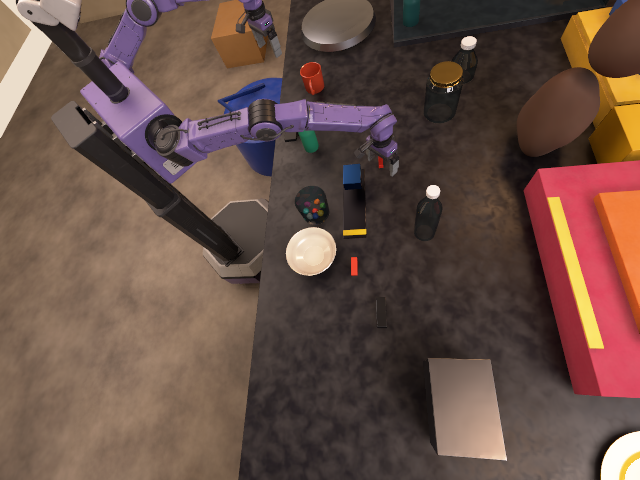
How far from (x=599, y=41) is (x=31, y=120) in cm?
427.8

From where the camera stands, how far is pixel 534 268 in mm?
949

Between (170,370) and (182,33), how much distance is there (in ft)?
10.341

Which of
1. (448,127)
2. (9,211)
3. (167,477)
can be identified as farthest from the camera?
(9,211)

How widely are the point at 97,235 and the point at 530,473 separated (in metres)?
2.758

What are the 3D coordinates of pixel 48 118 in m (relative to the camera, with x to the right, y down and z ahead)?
(-2.616, -1.171, 3.101)

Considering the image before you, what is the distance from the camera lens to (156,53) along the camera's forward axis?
3158 millimetres

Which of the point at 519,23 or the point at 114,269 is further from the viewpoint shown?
the point at 114,269

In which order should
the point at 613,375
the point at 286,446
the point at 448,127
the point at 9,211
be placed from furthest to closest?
the point at 9,211 > the point at 448,127 > the point at 286,446 > the point at 613,375

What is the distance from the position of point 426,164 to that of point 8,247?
316.1 cm

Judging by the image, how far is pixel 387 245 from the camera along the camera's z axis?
107.0cm

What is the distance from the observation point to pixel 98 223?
2432mm

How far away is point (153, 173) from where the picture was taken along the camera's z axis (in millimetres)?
1193

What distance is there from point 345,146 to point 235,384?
54.26 inches

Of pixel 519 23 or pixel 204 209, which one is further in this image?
pixel 204 209

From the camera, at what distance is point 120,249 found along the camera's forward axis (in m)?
2.291

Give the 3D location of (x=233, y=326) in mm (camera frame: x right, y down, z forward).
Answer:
(-509, 509, 1892)

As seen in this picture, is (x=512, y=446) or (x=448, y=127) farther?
(x=448, y=127)

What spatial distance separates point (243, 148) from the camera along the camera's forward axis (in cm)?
203.9

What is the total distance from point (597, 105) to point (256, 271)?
1.524 m

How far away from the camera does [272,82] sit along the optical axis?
2089 millimetres

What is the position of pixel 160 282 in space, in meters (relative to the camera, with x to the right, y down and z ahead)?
(-1.048, 0.279, 2.114)

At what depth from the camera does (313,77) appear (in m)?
1.332
